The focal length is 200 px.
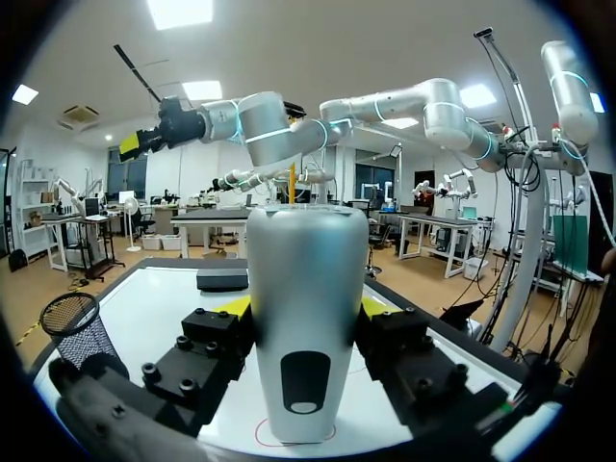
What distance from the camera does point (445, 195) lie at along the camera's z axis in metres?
2.798

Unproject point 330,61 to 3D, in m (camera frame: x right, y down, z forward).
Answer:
(0.274, -1.953, 1.844)

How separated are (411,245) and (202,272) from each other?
4.549 m

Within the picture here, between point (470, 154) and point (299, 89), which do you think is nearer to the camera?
point (470, 154)

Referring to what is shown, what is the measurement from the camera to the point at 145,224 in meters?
3.486

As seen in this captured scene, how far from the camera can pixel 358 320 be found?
90mm

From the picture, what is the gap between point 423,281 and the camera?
2262 mm

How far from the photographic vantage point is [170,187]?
14.195 feet

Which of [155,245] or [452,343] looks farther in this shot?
[155,245]

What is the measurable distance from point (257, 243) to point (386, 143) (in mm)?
5809

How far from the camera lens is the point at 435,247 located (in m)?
3.414

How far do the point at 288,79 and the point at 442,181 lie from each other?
5098mm

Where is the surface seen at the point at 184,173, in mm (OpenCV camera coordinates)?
(-3111, -1282, 4354)

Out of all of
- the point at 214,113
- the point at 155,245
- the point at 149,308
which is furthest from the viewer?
the point at 155,245

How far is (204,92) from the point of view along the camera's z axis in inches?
92.65

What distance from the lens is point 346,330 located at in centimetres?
8.3

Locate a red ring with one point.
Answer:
(262, 436)

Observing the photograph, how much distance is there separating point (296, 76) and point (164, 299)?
2.912m
